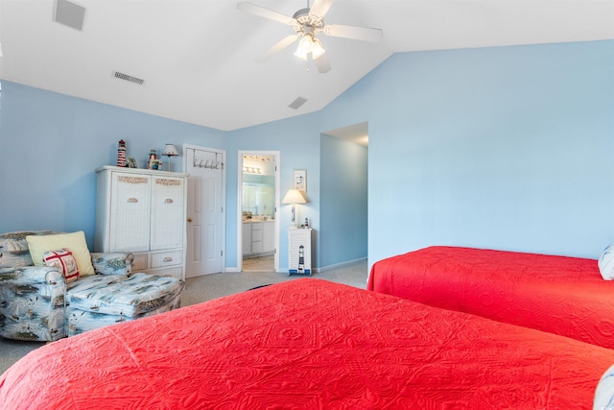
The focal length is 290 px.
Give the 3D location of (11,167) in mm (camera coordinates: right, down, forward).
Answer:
(-3046, -385, 3004)

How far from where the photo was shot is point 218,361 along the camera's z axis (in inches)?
33.4

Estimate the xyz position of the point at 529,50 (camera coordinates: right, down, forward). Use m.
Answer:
(2.21, -1.53, 2.90)

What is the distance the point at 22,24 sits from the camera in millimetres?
2453

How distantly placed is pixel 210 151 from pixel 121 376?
14.5ft

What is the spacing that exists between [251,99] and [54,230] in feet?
9.50

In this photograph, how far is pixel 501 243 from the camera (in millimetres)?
3021

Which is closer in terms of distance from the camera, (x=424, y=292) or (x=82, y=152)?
(x=424, y=292)

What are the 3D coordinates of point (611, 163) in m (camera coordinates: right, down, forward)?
(2.59, -0.35, 2.48)

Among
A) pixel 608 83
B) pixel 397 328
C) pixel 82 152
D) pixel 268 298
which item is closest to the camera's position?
pixel 397 328

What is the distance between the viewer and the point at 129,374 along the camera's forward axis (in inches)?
30.8

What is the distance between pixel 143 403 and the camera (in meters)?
0.66

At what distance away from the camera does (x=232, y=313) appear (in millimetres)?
1233

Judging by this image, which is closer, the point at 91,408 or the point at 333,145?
the point at 91,408

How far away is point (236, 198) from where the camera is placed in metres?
4.98

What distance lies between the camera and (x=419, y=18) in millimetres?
2984

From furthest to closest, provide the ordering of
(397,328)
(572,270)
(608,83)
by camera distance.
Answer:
(608,83) → (572,270) → (397,328)

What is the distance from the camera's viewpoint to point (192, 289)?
12.9 feet

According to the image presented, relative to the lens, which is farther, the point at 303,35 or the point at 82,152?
the point at 82,152

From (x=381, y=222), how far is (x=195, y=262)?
2925 millimetres

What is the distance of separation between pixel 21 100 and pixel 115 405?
385 cm

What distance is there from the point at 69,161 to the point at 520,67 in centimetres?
501

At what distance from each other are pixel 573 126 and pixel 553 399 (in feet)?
9.67
